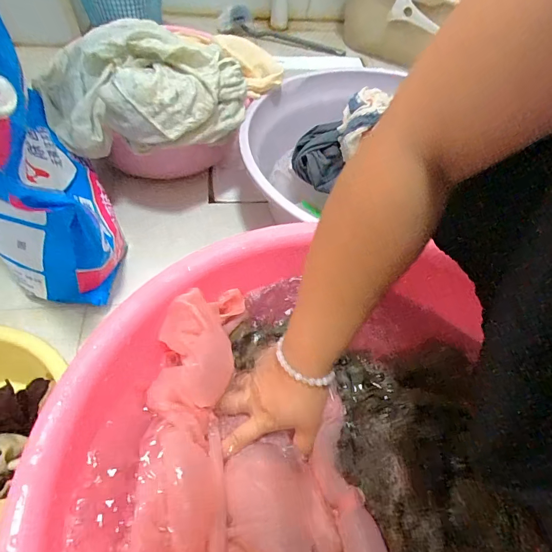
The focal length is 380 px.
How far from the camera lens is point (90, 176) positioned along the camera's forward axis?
553 mm

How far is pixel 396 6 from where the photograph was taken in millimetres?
906

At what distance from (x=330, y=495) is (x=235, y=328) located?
7.52 inches

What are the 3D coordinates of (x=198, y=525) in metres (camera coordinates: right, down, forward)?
(-0.064, 0.207, 0.315)

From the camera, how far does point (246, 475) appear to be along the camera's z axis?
0.35 m

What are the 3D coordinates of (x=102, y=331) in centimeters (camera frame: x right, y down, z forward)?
(-15.1, 4.8, 33.2)

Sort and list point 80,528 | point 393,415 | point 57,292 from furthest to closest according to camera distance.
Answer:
point 57,292
point 393,415
point 80,528

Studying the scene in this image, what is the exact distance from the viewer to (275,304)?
0.45 metres

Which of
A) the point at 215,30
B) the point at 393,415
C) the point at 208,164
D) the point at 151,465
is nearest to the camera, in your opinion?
the point at 151,465

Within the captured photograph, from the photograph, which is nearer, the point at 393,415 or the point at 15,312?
the point at 393,415

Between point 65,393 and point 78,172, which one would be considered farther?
point 78,172

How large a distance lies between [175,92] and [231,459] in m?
0.44

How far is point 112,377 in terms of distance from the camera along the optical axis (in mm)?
334

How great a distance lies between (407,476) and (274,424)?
12.5 centimetres

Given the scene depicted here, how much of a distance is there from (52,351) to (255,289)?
0.23m

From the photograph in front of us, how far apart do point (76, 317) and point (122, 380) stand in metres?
0.23

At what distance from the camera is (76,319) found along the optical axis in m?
0.52

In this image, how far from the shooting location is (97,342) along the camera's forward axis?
0.33 meters

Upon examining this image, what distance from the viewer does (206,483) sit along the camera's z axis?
33.9cm

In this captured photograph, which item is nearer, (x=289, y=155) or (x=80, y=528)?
(x=80, y=528)

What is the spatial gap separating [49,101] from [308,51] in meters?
0.75

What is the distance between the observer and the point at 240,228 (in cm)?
68.5

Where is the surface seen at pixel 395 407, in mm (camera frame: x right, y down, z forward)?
(115, 126, 365)
